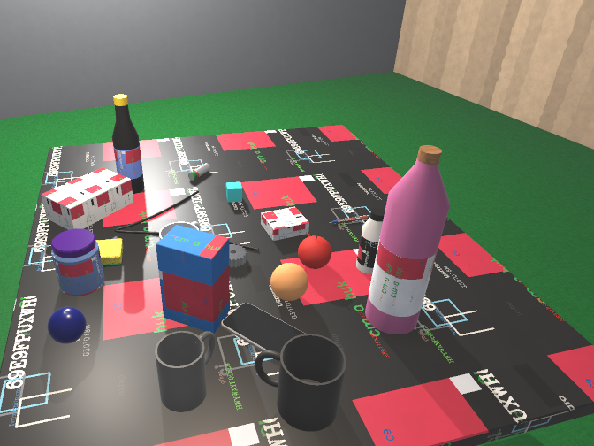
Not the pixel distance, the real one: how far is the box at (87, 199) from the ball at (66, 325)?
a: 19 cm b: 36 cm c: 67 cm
b
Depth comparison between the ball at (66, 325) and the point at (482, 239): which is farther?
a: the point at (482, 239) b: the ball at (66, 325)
a
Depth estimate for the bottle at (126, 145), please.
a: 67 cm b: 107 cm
b
